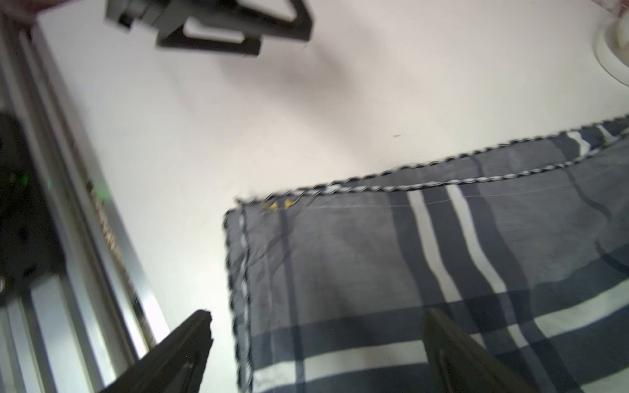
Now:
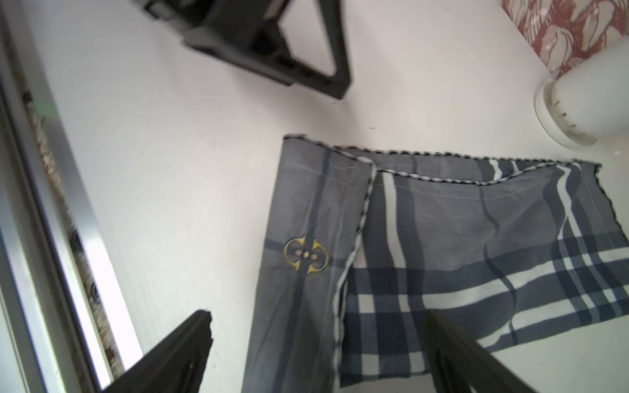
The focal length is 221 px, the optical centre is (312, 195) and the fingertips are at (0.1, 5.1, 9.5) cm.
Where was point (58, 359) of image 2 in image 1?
out of view
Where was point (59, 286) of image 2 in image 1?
[130, 353]
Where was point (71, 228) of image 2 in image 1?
[133, 295]
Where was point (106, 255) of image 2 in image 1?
[162, 316]
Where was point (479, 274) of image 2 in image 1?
[601, 277]
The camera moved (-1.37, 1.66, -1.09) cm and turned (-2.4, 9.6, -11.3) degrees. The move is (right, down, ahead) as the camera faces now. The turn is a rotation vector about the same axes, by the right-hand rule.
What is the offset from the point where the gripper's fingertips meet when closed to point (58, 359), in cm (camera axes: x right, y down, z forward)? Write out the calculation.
Match in image 1: out of view, so can't triangulate
Estimated depth ≈ 15.6 cm
Right of the camera ≈ -18.1 cm
Down from the camera ≈ 10.8 cm
Offset = (right, down, depth) - fingertips = (-18.1, 10.8, 15.6) - (0.1, 5.1, 9.5) = (-18.2, 5.7, 6.1) cm
Between the fingers? no
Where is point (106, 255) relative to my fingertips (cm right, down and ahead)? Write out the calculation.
Match in image 1: (162, 316)
Lens distortion: small
With the camera's turn undone = (162, 316) rotated by (2.4, -9.6, 11.3) degrees = (80, 282)
Disparity in y = 282 - 255 = 27 px
Pixels from centre = 282 - 195 = 87 px
Depth = (focal length × move down - pixels from centre × move ahead) / disparity = (221 × 1.66 - 87 × (-1.09)) / 27 = (366.86 - (-94.83)) / 27 = 461.69 / 27 = 17.1 cm
Right of the camera ≈ -16.0 cm
Down from the camera ≈ 4.3 cm
Offset = (right, down, depth) - fingertips = (-16.0, 4.3, 17.1) - (0.1, 5.1, 9.5) = (-16.1, -0.8, 7.6) cm
Between the fingers? no
